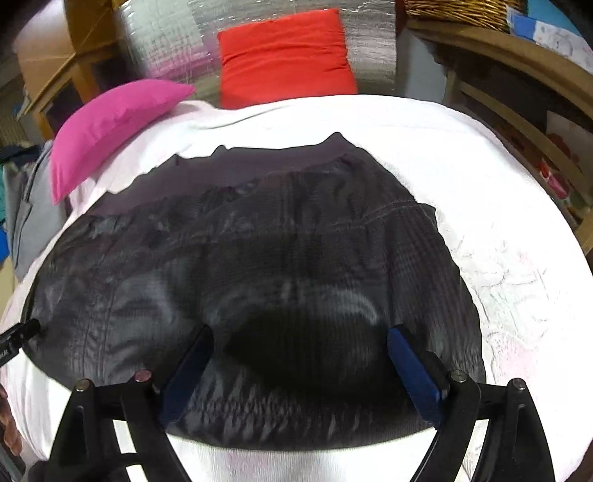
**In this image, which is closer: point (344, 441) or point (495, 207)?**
Point (344, 441) sits closer.

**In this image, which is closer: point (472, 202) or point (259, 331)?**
Point (259, 331) sits closer.

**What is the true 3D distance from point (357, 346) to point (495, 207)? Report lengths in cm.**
Around 26.6 centimetres, point to point.

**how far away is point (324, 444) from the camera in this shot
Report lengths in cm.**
8.3 centimetres or so.

